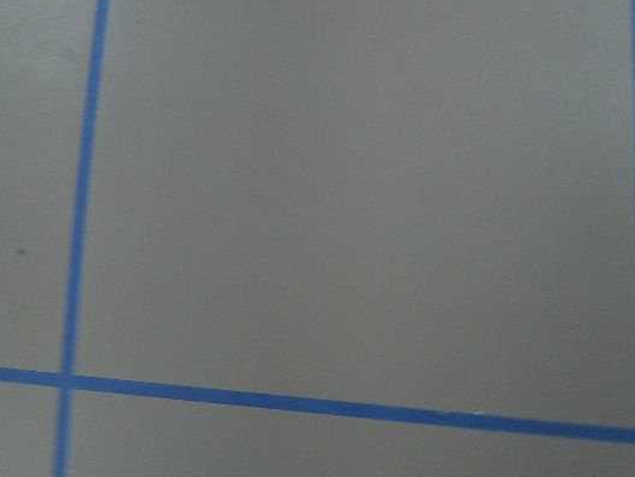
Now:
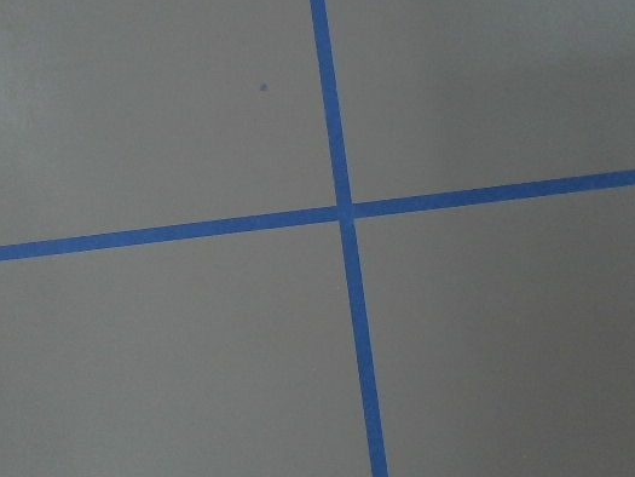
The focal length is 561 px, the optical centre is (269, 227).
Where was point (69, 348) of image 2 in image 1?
out of view
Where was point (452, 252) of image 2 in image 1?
[146, 436]
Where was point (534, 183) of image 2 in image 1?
[231, 390]
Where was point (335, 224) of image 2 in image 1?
[56, 389]
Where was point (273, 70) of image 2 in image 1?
[36, 236]
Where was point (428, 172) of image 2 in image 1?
[143, 358]
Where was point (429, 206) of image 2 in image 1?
[137, 389]
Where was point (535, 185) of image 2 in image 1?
[232, 392]
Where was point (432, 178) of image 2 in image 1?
[145, 364]
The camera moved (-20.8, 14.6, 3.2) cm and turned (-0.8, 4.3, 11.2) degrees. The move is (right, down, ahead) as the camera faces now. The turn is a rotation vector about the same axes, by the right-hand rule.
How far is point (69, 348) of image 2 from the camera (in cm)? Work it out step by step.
Same point in image 1: out of view, so can't triangulate
Depth ≈ 37.6 cm
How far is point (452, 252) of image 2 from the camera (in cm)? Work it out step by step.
Same point in image 1: (146, 436)
Lens distortion: small
Corrected for the turn = (146, 436) rotated by (0.8, -4.3, -11.2) degrees = (145, 455)
Shift in x = 145 − 452 = -307 px
Pixels from centre = 145 − 269 = -124 px
Depth = (focal length × move right − pixels from centre × move ahead) / shift = (561 × (-20.8) − (-124) × 3.2) / (-307) = (-11668.8 − (-396.8)) / (-307) = -11272 / (-307) = 36.7 cm
